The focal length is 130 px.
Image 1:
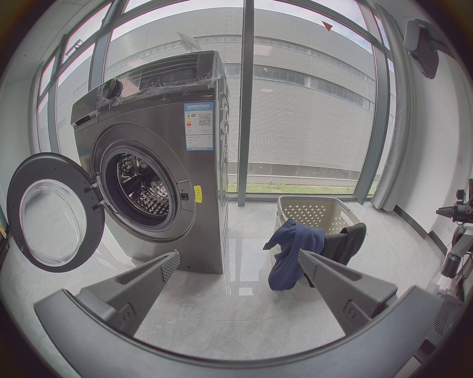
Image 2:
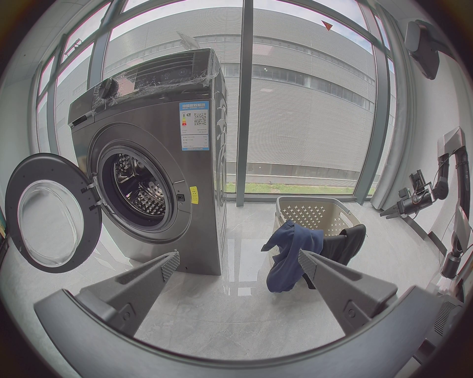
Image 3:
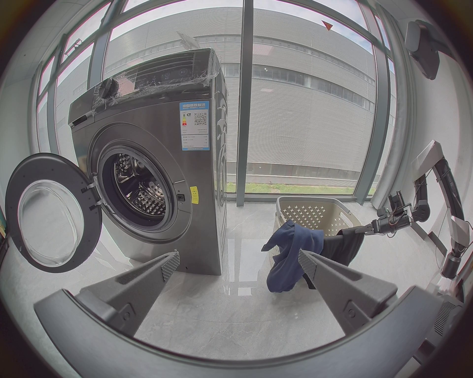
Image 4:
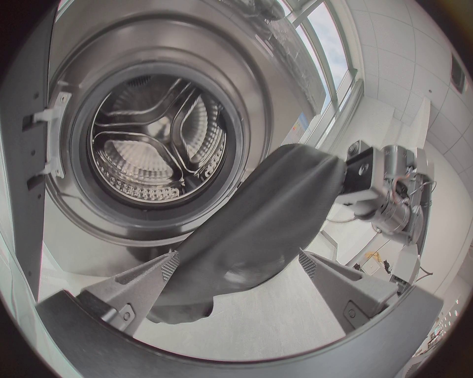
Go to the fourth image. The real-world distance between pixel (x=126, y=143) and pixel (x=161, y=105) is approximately 18.5 centimetres.
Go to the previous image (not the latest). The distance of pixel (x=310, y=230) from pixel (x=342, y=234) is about 18.4 centimetres.
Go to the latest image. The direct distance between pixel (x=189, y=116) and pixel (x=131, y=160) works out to 26.9 centimetres.
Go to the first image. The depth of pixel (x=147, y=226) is 43.2 centimetres.
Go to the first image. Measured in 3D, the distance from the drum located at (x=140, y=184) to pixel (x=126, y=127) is 41.7 centimetres.
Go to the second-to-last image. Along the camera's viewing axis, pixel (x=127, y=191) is 52.0 centimetres out.
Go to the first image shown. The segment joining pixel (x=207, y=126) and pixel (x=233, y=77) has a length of 85.1 centimetres.
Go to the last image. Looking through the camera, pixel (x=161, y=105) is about 33.7 centimetres away.
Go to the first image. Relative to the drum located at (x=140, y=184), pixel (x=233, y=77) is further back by 16.9 centimetres.
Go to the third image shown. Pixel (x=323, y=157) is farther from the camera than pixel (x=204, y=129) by 83.1 centimetres.
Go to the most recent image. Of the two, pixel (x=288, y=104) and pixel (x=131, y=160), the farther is pixel (x=131, y=160).
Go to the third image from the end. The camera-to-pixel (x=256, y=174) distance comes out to 117.4 centimetres.
